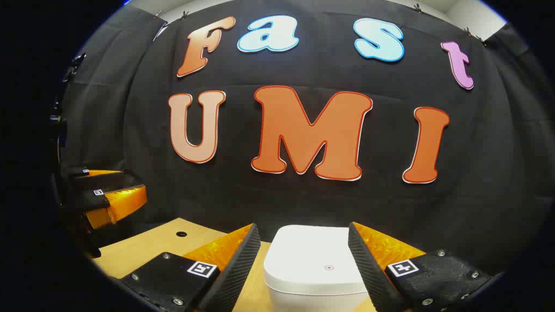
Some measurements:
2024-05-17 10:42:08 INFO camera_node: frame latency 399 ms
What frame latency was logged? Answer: The logged frame latency was 399 ms.
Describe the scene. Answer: A gripper with two black and orange fingers points at a white, rounded box-like object on a tan surface. Behind it, colorful letters spelling "Fast UMI" are fixed to a black backdrop. Another black and orange device is partly visible at the left.
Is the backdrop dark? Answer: Yes, a black cloth-like backdrop hangs behind everything.
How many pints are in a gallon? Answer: Eight pints.
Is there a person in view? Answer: No, nobody is visible.
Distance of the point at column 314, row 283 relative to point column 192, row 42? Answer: Approx. 0.981 m.
